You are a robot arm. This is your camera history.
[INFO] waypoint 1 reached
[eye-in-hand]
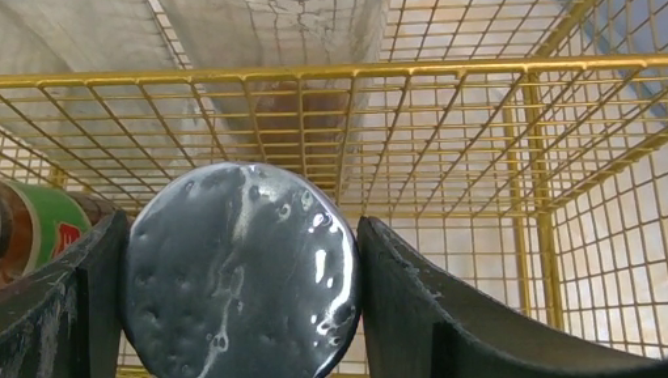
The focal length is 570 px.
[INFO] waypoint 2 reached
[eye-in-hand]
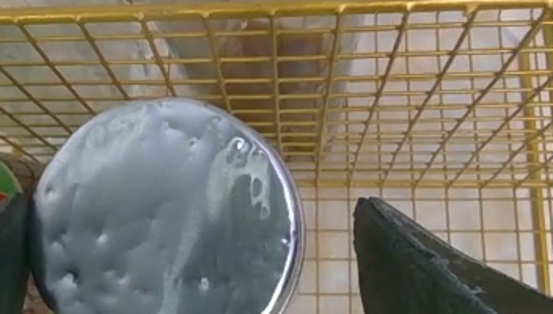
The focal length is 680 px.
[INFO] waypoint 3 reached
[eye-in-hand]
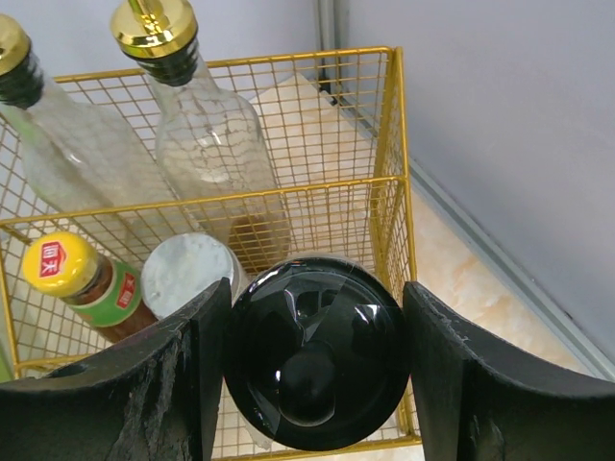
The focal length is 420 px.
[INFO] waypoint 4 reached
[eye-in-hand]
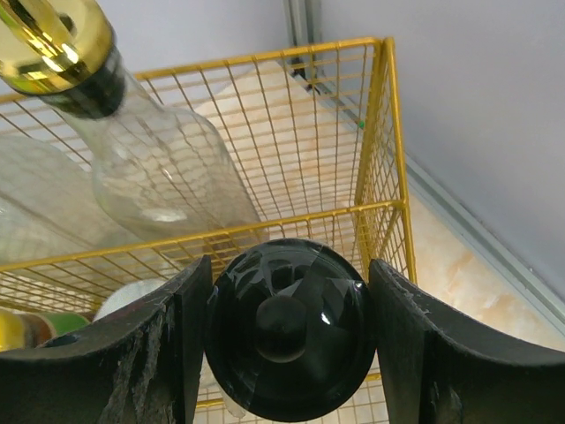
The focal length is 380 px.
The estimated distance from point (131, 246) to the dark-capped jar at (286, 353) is 4 inches.
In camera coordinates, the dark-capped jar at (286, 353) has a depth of 5 inches.
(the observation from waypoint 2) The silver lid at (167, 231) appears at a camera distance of 5 inches.
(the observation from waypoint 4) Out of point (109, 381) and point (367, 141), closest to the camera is point (109, 381).
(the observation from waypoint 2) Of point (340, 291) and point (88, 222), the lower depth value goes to point (88, 222).
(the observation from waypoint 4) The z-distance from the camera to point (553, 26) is 9 inches.
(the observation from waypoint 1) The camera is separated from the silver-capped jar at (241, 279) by 5 inches.
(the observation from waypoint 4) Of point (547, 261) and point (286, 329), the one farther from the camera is point (547, 261).
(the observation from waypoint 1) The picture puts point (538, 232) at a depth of 13 inches.
